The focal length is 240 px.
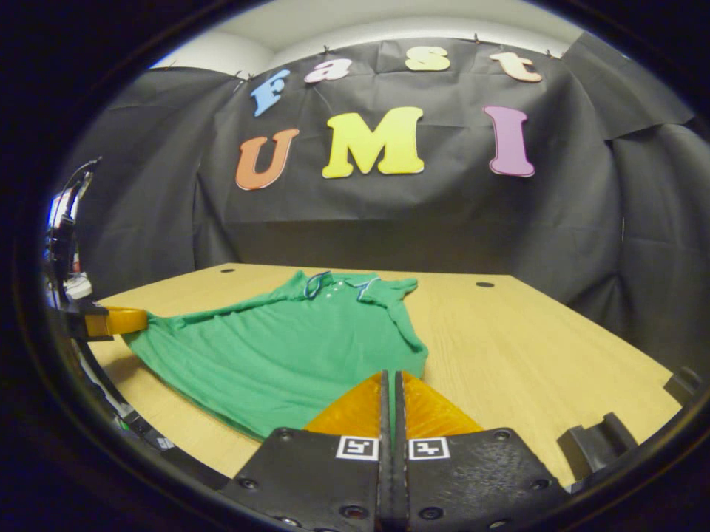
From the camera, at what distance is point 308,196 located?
2.607 feet

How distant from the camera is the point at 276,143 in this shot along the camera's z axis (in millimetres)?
852

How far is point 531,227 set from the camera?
1.896 feet

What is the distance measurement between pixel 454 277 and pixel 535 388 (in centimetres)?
53.2

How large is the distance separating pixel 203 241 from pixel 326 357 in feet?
3.38

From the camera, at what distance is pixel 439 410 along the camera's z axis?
8.5 cm

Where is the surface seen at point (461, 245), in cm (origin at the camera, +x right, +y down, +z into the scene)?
(33.2, -7.5, 68.9)

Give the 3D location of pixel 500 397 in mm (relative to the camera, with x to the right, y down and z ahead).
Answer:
(146, 160, 177)

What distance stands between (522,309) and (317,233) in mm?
667

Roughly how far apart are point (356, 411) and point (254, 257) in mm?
938

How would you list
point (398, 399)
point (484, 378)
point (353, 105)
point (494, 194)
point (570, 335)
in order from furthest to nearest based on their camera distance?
1. point (353, 105)
2. point (494, 194)
3. point (570, 335)
4. point (484, 378)
5. point (398, 399)

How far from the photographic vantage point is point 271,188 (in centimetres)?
84.7

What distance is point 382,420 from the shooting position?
8.1cm

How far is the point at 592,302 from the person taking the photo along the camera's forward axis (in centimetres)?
47.2

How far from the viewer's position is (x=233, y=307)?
44.7 cm

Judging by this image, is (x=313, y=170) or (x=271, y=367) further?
(x=313, y=170)

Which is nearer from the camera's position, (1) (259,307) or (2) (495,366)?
(2) (495,366)

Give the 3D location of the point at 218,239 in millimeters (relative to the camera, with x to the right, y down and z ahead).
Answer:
(-649, -145, 975)

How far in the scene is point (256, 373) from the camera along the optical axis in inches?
9.93

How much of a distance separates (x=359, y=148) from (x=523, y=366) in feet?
2.69

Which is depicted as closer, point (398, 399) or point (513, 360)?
point (398, 399)

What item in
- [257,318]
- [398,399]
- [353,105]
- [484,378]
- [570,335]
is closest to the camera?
[398,399]

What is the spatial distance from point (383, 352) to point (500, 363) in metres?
0.16
